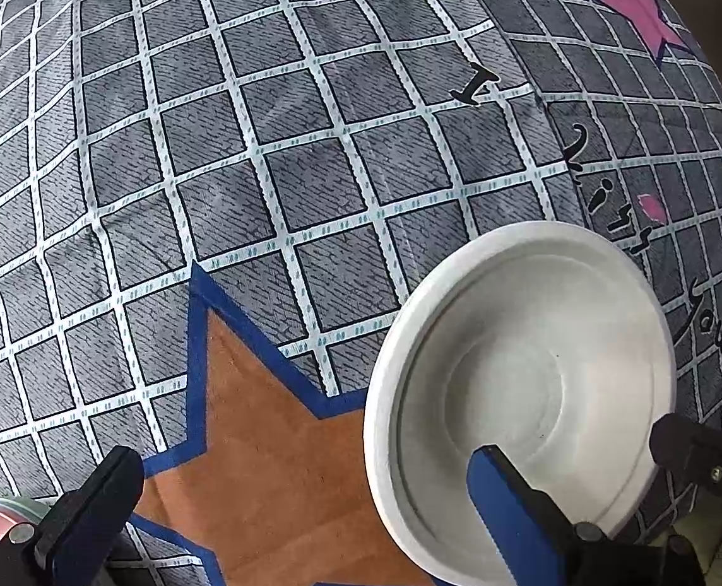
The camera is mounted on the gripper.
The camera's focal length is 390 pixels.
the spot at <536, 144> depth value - 18.5 centimeters
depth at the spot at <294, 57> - 18.7 centimeters
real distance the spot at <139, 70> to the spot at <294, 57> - 9.4 centimeters
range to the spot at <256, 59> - 18.5 centimeters
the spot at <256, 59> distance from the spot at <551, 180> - 17.3 centimeters
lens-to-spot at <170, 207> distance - 17.9 centimeters
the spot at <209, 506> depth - 17.6 centimeters
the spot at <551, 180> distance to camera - 18.7 centimeters
